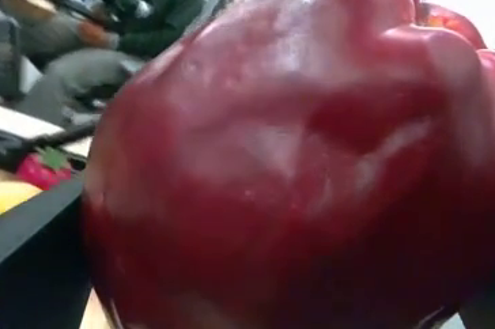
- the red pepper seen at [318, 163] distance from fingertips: 6 cm
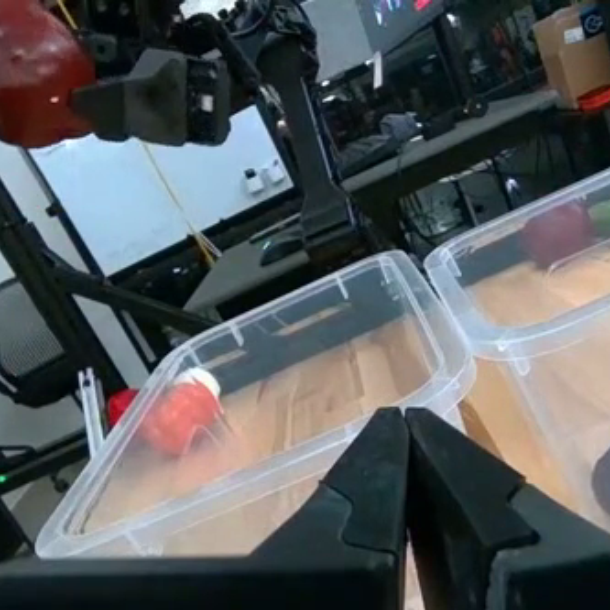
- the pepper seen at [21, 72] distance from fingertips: 33 cm
